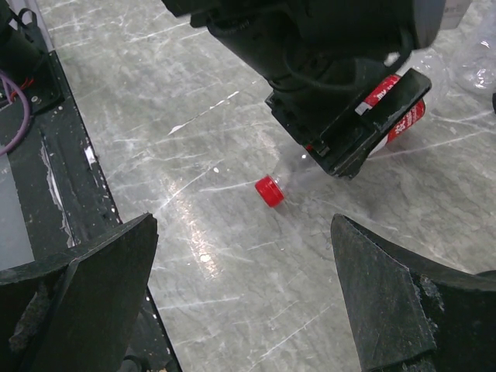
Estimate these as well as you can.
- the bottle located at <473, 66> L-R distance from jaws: Right by 26.1 cm.
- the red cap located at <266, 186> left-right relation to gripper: Right.
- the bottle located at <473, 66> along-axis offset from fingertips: 25.4 cm.
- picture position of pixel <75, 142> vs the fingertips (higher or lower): Higher.
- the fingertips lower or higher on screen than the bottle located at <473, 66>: Lower.
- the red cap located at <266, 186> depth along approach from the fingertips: 11.8 cm.
